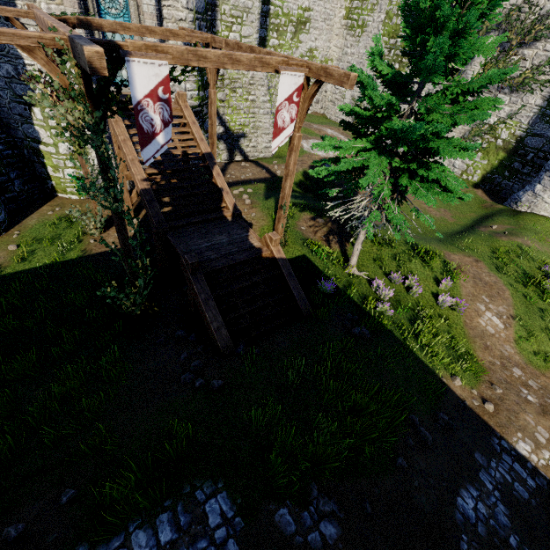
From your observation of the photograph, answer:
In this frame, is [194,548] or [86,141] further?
[86,141]

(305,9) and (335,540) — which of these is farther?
(305,9)

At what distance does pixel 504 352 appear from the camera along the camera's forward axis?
11.0 meters

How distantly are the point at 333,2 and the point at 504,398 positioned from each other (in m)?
36.8

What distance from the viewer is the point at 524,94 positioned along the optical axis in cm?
2025

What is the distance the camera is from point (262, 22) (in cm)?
2569

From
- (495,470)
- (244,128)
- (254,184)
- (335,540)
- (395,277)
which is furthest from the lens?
(244,128)

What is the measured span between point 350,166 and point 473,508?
8.70 metres

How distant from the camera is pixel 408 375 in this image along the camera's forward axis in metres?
8.19

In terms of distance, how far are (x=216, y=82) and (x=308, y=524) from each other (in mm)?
15219

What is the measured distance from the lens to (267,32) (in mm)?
26429

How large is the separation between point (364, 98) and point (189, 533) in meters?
10.6

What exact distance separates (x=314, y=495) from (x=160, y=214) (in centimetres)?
936

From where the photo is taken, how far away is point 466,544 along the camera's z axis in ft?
17.1

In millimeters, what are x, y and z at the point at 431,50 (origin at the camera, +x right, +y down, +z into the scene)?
(3758, -5390, 6776)

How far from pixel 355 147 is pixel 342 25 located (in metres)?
30.0

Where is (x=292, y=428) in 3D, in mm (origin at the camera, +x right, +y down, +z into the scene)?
(350, 3049, 5623)

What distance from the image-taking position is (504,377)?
10.1 metres

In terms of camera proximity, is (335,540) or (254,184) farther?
(254,184)

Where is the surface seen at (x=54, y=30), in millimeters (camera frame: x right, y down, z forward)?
(-3800, -4211, 4804)

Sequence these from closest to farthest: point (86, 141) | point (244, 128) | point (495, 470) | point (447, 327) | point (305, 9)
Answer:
point (86, 141) → point (495, 470) → point (447, 327) → point (244, 128) → point (305, 9)

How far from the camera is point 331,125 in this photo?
3059 cm

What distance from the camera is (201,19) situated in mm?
14270
